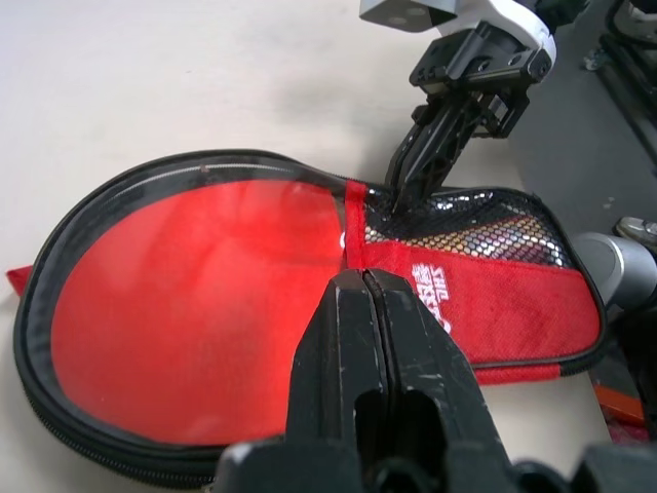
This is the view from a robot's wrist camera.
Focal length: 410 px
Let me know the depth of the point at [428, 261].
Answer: About 20.9 centimeters.
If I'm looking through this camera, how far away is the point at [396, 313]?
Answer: Looks like 7.2 centimeters.
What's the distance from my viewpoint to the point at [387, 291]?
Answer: It's 7.7 centimeters away.
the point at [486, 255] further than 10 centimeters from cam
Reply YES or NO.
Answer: YES
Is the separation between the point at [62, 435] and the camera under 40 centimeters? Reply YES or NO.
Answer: YES
